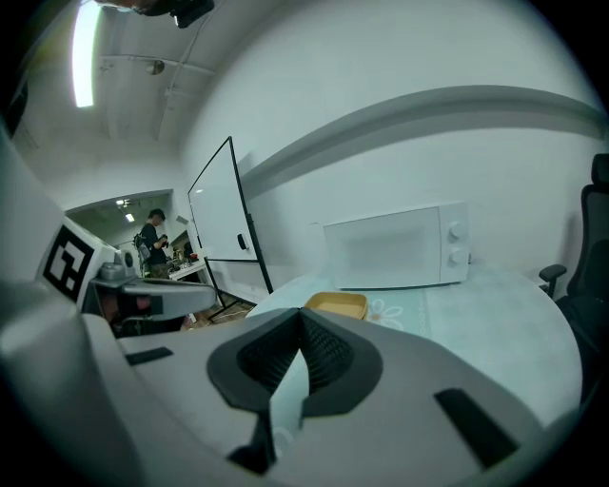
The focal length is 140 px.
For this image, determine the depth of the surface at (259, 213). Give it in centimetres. 128.1
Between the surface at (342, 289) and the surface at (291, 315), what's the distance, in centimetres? 48.4
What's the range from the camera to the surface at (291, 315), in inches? 3.5
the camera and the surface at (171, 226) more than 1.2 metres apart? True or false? true
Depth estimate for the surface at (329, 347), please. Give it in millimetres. 66
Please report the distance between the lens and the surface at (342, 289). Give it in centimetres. 52.7
